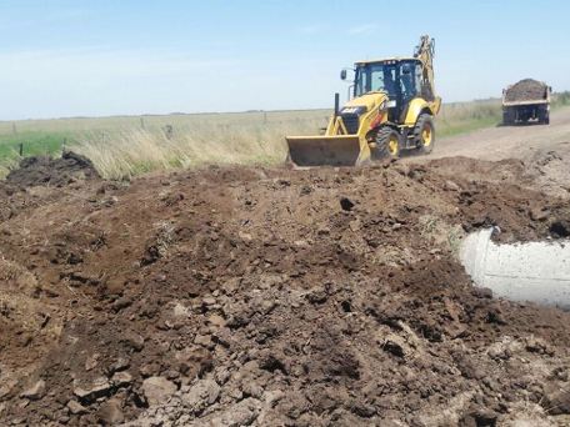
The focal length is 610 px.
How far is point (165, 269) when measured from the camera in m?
6.07

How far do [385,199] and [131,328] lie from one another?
11.7 feet

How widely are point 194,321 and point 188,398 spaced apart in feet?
3.15

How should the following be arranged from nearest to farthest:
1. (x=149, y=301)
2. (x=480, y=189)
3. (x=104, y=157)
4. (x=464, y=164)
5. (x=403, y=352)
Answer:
1. (x=403, y=352)
2. (x=149, y=301)
3. (x=480, y=189)
4. (x=464, y=164)
5. (x=104, y=157)

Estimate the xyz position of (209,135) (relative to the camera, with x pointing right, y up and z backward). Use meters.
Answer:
(-2.38, 2.47, -19.43)

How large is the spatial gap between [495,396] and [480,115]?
38888 mm

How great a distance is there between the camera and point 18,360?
16.5 ft

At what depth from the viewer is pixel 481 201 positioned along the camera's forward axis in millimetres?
7748

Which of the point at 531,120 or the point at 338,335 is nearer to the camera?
the point at 338,335

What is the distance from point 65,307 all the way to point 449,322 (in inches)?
139

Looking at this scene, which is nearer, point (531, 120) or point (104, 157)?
point (104, 157)

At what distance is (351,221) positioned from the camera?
267 inches

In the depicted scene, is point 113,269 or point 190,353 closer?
point 190,353

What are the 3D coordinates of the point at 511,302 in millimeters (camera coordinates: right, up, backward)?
(2121, -836, -5634)

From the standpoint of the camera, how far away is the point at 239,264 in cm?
611

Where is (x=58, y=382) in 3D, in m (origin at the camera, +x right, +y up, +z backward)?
(-1.69, -1.27, -4.65)

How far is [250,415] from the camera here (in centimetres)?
413

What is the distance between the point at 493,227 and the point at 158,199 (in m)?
4.14

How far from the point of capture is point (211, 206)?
7572 millimetres

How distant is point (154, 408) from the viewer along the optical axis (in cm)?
437

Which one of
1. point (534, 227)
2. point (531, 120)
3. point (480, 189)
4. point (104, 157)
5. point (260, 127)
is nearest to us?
point (534, 227)

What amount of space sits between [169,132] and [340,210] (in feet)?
43.4

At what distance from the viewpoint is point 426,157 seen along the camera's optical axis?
16.0 metres
